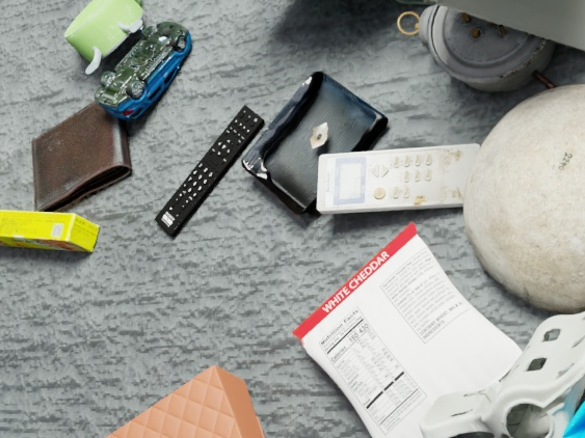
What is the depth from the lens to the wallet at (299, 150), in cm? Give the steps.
Edges: (354, 94), (273, 193)
True size across the line of sight ≈ 11.4 cm
Apparent size = √((354 - 273)² + (193 - 94)²) = 128 px
Focal length ≈ 950 px
Depth = focal length × true size / apparent size = 950 × 11.4 / 128 = 84.6 cm
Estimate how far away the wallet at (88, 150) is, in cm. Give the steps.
Edges: (33, 179), (126, 132)
True size across the line of sight ≈ 10.8 cm
Apparent size = √((126 - 33)² + (179 - 132)²) = 104 px
Depth = focal length × true size / apparent size = 950 × 10.8 / 104 = 98.7 cm
